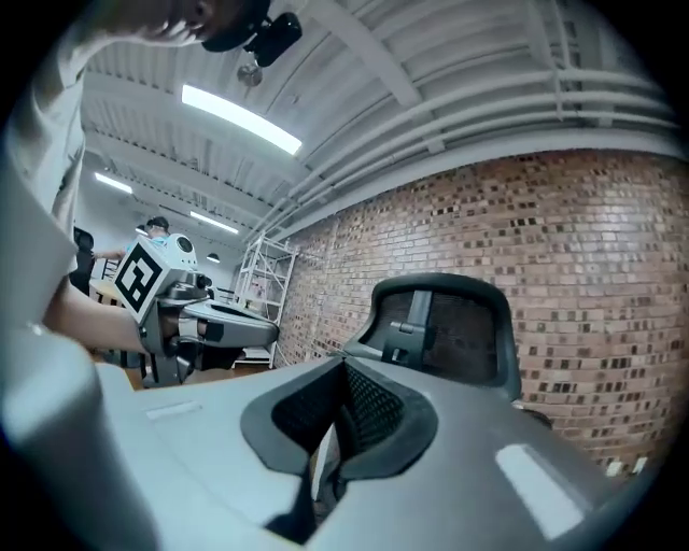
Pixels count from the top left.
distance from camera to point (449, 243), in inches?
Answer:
39.2
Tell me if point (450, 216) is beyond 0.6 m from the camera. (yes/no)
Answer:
Yes.
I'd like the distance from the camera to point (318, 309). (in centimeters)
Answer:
180.3
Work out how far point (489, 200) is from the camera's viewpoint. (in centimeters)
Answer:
84.3
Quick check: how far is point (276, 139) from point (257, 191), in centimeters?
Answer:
211.9
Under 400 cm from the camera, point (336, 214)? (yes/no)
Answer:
Yes.
